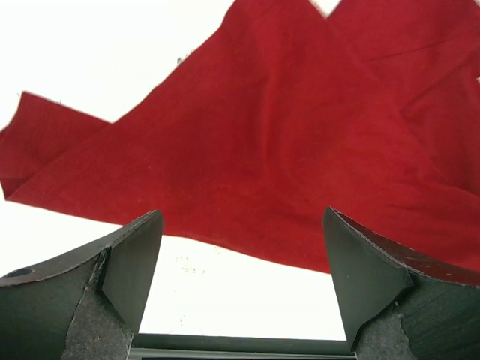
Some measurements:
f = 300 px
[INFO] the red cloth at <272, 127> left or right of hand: Right
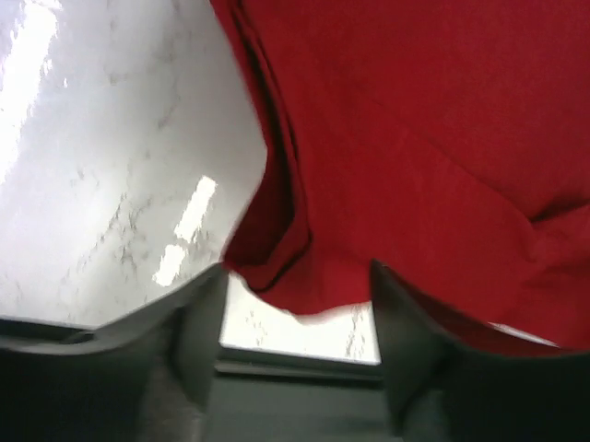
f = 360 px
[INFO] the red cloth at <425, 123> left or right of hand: Right
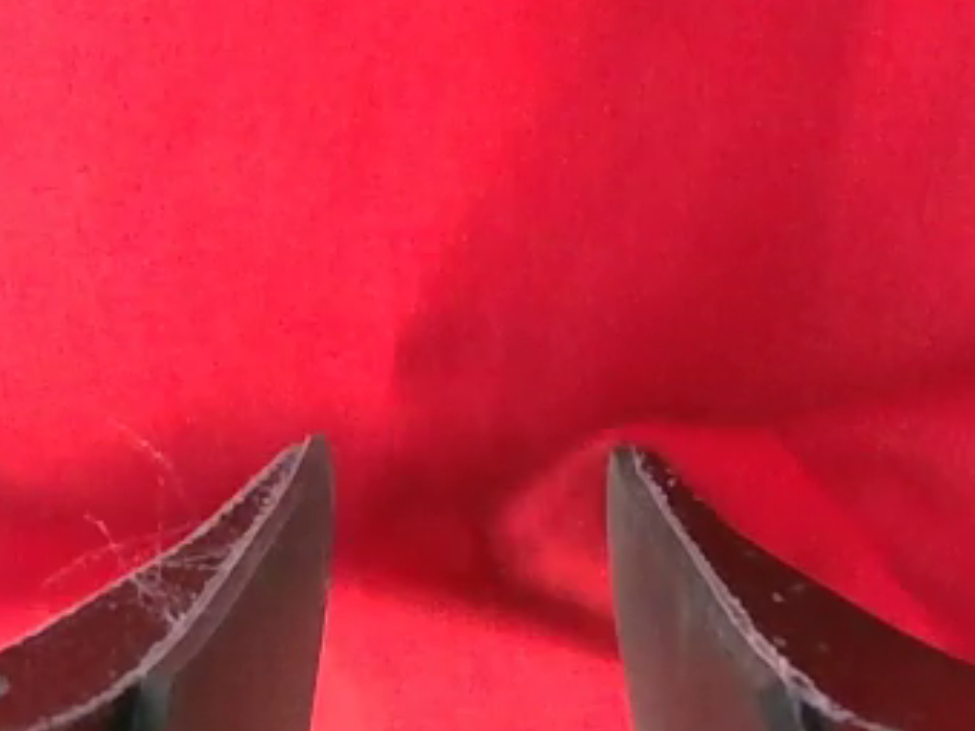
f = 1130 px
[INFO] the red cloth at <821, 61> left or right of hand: Right
